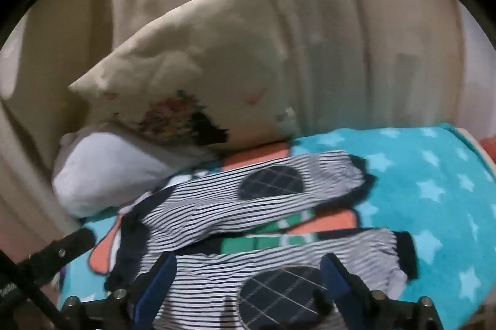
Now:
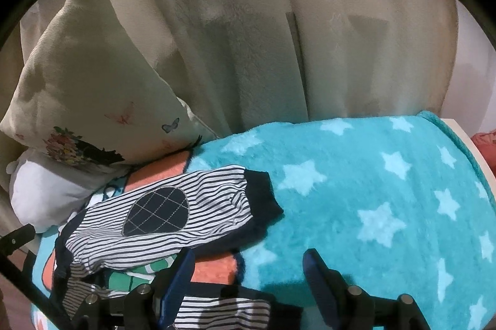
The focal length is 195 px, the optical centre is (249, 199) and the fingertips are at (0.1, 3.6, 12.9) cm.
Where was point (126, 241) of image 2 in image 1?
[255, 201]
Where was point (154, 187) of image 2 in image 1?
[263, 165]
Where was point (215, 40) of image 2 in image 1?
[313, 59]
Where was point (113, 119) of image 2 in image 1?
[243, 98]
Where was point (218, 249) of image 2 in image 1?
[338, 206]
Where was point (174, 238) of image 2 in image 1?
[305, 197]
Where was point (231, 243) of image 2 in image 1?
[348, 201]
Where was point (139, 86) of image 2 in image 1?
[276, 78]
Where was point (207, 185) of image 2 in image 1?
[318, 163]
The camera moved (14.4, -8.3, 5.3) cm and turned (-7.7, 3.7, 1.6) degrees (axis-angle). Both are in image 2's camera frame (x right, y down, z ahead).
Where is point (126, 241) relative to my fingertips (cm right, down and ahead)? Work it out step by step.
Same point in image 1: (255, 201)
Lens distortion: too large to triangulate
Depth by eye ≈ 20.3 cm
Right of the camera ≈ -15.1 cm
Down from the camera ≈ 5.2 cm
From the fingertips = (right, down, depth) − fingertips = (-15.1, 5.2, 20.3) − (0.1, 3.6, 12.9) = (-15.2, 1.6, 7.4) cm
Would the fingertips close on that exact spot? no
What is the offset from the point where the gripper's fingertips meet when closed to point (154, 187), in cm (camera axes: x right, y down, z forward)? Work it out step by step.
Same point in image 1: (263, 165)
Lens distortion: too large to triangulate
Depth by eye ≈ 26.6 cm
Right of the camera ≈ -14.1 cm
Down from the camera ≈ -1.8 cm
From the fingertips = (right, down, depth) − fingertips = (-14.1, -1.8, 26.6) − (0.1, 3.6, 12.9) = (-14.2, -5.4, 13.7) cm
Would the fingertips close on that exact spot? no
